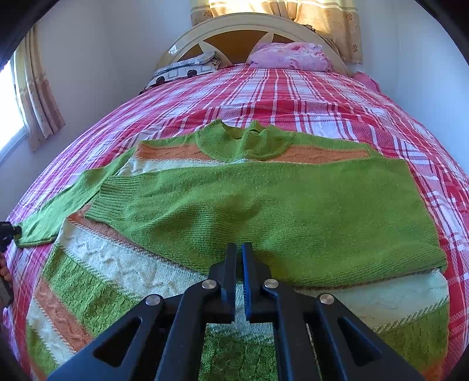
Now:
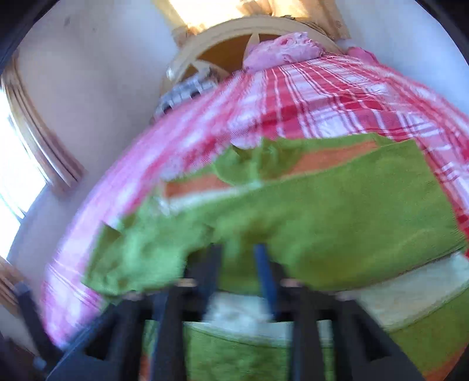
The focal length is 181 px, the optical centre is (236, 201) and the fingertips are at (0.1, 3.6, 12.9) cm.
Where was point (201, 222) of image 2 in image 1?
[173, 187]
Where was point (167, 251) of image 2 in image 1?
[128, 210]
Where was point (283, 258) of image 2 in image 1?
[262, 241]
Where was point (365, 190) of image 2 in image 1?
[353, 193]
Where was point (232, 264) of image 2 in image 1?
[202, 236]
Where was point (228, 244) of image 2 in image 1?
[200, 214]
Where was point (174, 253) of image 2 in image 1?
[135, 214]
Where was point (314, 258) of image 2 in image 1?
[294, 247]
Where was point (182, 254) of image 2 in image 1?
[147, 215]
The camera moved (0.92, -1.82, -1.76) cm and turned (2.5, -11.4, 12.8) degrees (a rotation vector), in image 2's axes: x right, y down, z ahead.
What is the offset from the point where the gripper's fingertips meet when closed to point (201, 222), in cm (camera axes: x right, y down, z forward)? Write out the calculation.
In image 1: (173, 187)
Lens distortion: small
With the camera's turn undone = (173, 187) rotated by (-2.5, 11.4, -12.8) degrees = (210, 205)
Parallax in y = 205 - 222 = -17 px
Pixels from centre = 205 - 201 = 4 px
Depth = (focal length × move down - pixels from centre × move ahead) / parallax = (181 × (-1.82) - 4 × (-1.76)) / (-17) = (-329.42 - (-7.04)) / (-17) = -322.38 / (-17) = 19.0 cm
Right of the camera = (x - centre x) × depth / focal length = (201 - 236) × 19.0 / 181 = -3.7 cm
Down from the camera = (y - centre y) × depth / focal length = (222 - 201) × 19.0 / 181 = 2.2 cm
From the fingertips = (right, down, depth) - fingertips = (-3.7, 2.2, 19.0) - (0.1, 3.6, 12.9) = (-3.8, -1.4, 6.1) cm
Between the fingers? no
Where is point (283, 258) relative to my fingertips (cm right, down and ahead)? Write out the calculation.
In image 1: (262, 241)
Lens distortion: too large to triangulate
Depth ≈ 12.7 cm
Right of the camera ≈ 3.5 cm
Down from the camera ≈ 4.2 cm
From the fingertips = (right, down, depth) - fingertips = (3.5, 4.2, 12.7) - (0.1, 3.6, 12.9) = (3.4, 0.6, -0.2) cm
Between the fingers? maybe
